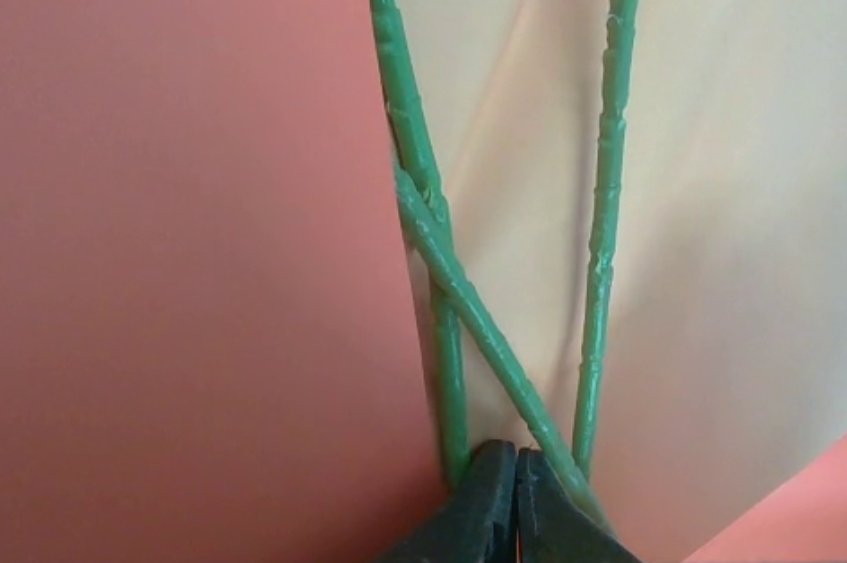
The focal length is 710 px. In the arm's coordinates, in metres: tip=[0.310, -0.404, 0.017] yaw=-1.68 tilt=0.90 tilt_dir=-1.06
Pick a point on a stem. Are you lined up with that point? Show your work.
Stem: at (612, 160)
Going straight down, the gripper lands at: (491, 446)
Gap right in the image ≈ 0.033 m
Gap up in the image ≈ 0.058 m
Image right, in the arm's axes = (cos(yaw), sin(yaw)) = (cos(-1.68), sin(-1.68)) = (-0.109, -0.994)
Image up, in the arm's axes = (-sin(yaw), cos(yaw)) = (0.994, -0.109)
Move = gap right × image right + gap up × image up = 0.033 × (-0.109, -0.994) + 0.058 × (0.994, -0.109) = (0.054, -0.039) m
Target = tip + move = (0.310, -0.404) + (0.054, -0.039) = (0.364, -0.443) m
Distance to move = √(0.054² + (-0.039)²) = 0.067 m
Lined up (within 0.02 m)? 0.067 ≥ 0.02, so no
